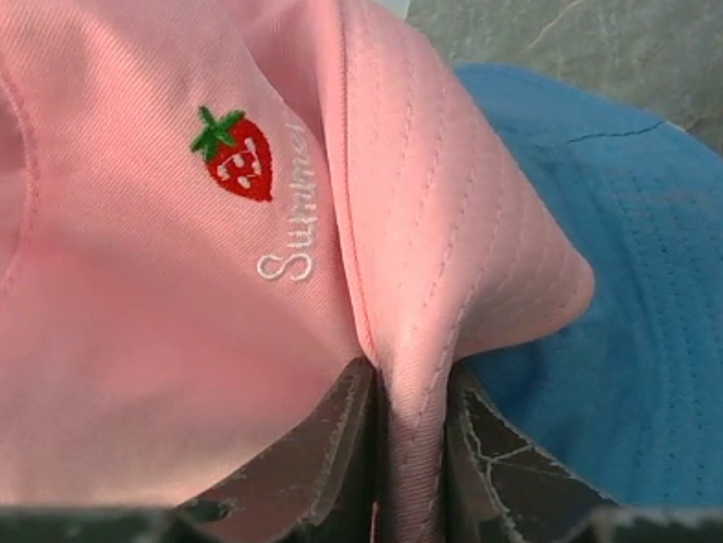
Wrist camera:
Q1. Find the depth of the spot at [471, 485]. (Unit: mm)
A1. Around 84 millimetres.

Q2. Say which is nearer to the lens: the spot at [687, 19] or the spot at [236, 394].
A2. The spot at [236, 394] is nearer the lens.

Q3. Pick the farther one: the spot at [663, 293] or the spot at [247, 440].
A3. That's the spot at [663, 293].

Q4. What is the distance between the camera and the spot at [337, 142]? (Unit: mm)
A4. 148 millimetres, roughly.

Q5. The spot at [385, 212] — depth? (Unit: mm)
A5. 136 millimetres.

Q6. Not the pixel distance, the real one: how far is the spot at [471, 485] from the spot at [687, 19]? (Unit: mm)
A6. It comes to 370 millimetres.

